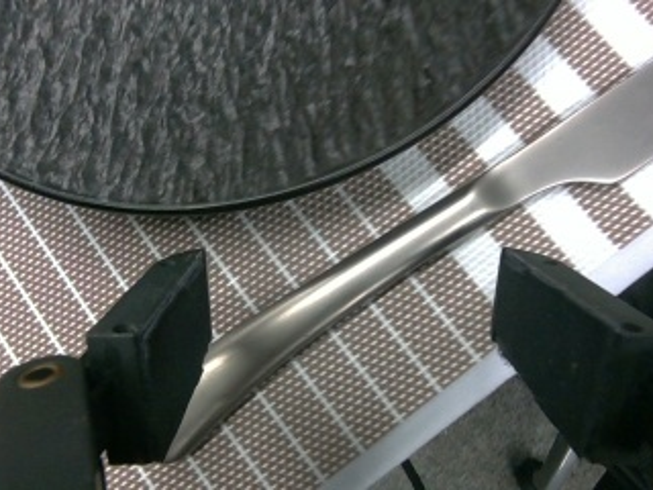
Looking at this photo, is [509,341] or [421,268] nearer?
[509,341]

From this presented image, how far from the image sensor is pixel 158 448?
0.069m

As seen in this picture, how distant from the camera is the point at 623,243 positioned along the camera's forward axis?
4.55 inches

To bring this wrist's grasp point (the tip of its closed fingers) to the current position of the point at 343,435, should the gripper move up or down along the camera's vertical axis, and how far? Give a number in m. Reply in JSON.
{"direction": "down", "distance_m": 0.042}

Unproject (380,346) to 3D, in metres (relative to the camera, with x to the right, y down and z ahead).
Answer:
(0.014, 0.027, 0.117)

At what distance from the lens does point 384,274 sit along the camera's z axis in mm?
116

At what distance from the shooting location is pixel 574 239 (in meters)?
0.116

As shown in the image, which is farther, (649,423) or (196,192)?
(196,192)

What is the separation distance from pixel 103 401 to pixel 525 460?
2.552ft

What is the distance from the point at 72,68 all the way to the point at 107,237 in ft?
0.149

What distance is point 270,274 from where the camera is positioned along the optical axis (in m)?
0.120

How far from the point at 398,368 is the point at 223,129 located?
7.5 centimetres

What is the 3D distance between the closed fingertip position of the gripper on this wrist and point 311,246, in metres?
0.015

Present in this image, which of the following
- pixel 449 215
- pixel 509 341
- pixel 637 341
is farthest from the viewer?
pixel 449 215

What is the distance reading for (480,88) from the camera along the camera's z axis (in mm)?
99

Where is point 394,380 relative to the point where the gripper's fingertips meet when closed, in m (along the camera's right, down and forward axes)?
(0.011, 0.028, 0.002)

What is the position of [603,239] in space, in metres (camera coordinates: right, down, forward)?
(0.072, -0.001, 0.116)

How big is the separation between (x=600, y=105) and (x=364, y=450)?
0.109m

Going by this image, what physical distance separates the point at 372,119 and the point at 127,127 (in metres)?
0.060

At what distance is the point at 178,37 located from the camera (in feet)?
0.378

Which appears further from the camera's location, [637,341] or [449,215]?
[449,215]

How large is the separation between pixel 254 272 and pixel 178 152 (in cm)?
3.7

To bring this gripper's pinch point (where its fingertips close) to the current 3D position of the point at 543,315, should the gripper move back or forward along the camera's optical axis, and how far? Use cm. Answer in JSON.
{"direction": "back", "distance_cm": 3.3}

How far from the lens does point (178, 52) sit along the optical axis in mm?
114

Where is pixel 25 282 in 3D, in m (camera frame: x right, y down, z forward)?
(-0.086, 0.011, 0.123)

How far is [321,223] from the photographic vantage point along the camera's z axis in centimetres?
12.0

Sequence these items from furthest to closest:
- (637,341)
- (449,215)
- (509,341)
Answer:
(449,215)
(509,341)
(637,341)
